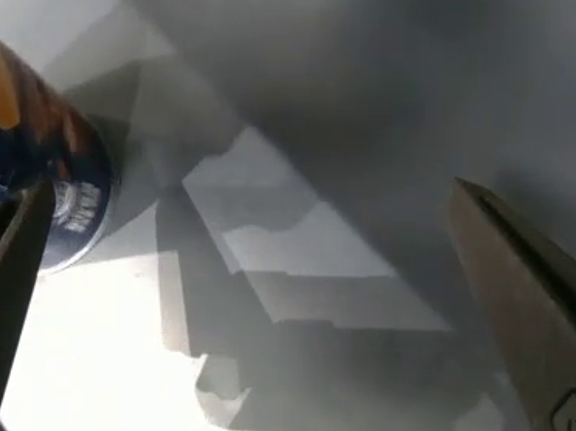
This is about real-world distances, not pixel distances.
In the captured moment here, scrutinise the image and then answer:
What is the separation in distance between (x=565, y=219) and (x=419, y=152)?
0.06 metres

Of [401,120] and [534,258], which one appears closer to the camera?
[534,258]

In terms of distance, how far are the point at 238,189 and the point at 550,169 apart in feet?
0.37

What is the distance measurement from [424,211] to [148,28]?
0.14 m

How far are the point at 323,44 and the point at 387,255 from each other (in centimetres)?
8.8

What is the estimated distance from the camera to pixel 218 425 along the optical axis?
18.0 centimetres

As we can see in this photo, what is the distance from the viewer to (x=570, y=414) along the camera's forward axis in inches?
3.38

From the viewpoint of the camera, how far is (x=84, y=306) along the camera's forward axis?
7.40 inches

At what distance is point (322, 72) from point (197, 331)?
0.11 meters

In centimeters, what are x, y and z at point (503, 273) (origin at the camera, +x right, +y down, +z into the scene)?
(4.1, 1.1, 10.4)

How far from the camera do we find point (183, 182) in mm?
197

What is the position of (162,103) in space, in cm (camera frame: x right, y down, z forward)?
(-5.2, -4.7, 20.4)

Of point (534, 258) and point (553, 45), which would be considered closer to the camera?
point (534, 258)

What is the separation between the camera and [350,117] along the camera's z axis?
203mm

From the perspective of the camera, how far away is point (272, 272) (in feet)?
0.62

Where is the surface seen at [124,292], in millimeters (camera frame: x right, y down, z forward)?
(-63, 30, 189)

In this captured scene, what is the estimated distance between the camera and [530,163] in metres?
0.20

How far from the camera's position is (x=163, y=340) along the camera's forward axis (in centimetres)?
18.6

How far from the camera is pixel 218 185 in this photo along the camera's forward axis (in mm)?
197

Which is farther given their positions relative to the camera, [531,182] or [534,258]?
[531,182]

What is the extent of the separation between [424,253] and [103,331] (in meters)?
0.12
